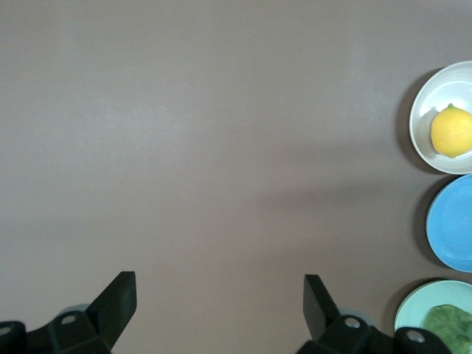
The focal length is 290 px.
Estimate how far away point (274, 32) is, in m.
0.505
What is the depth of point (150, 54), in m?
0.509
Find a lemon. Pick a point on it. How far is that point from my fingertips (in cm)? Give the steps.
Where the fingertips would meet: pixel (220, 288), depth ≈ 16.4 cm
Lemon: pixel (452, 132), depth ≈ 47.5 cm
Ahead = object depth - fingertip depth = 47.5 - 16.4 = 31.1 cm
Right of the fingertips ≈ 37.0 cm
Down from the fingertips ≈ -14.3 cm
Distance = sqrt(ahead^2 + right^2 + down^2) = sqrt(31.1^2 + 37.0^2 + (-14.3)^2) = 50.4 cm
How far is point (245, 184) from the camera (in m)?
0.545
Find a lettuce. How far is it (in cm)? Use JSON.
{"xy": [448, 324], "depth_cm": 56.7}
